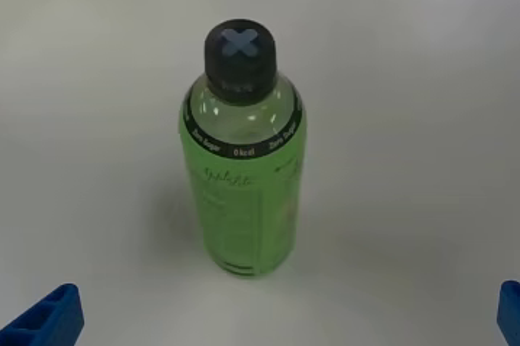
Prompt: Turn the image a quarter turn counterclockwise. Which of the black ribbed cap near <238, 61> or the bottle near <244, 138> would then be further right?
Response: The bottle.

Prompt: Sliding a ruler held flat across the picture from its top edge downward, which of the bottle near <244, 138> or the black ribbed cap near <238, 61> does the ruler reach first?
Response: The black ribbed cap.

